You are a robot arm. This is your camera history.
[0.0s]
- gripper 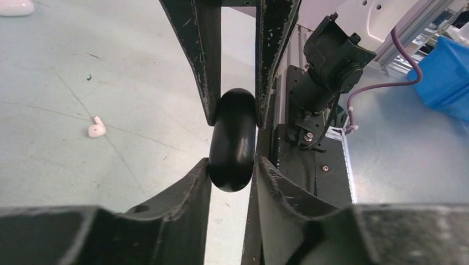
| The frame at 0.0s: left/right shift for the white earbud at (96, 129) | 6 in left |
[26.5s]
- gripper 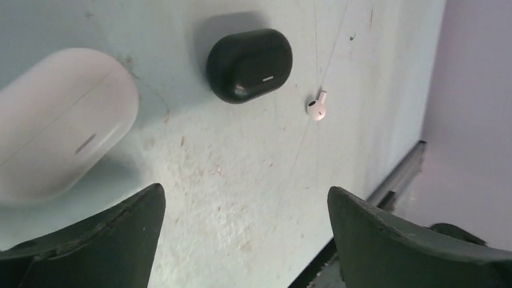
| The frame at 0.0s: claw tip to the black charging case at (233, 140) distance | 1 in |
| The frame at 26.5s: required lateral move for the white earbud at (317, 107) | Right |
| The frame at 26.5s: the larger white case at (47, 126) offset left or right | 3 in left |
